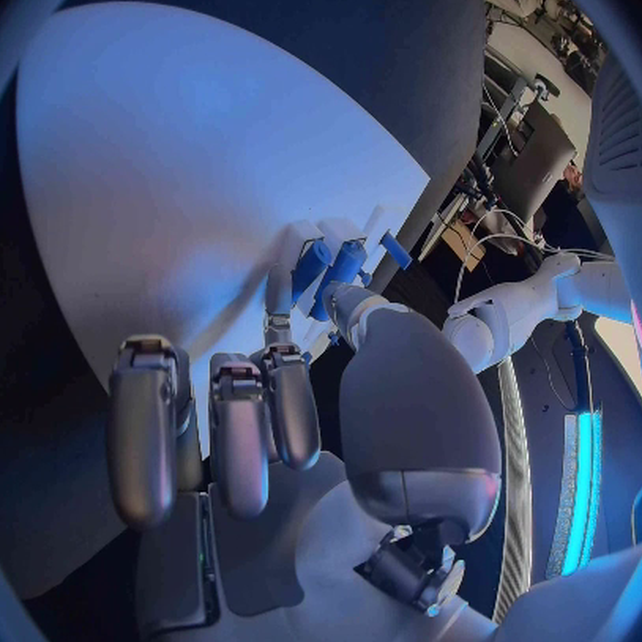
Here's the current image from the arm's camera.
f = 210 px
Query: what is distance of point x=218, y=164 to the camera
Tell me briefly.
Result: That's 6.2 cm.
Query: Quick one: depth of point x=344, y=97? Tell me briefly.
Result: Point x=344, y=97 sits about 8.1 cm away.
Query: What distance is point x=390, y=133 from the camera at? Tell me briefly.
Result: It's about 12.8 cm away.
Query: Which one is more in the foreground, point x=390, y=156 or point x=209, y=238? Tell me briefly.
Result: Point x=209, y=238 is the nearer one.
Query: How far is point x=209, y=238 away from point x=354, y=240? Tell me briefly.
Result: Estimated: 10.0 cm.
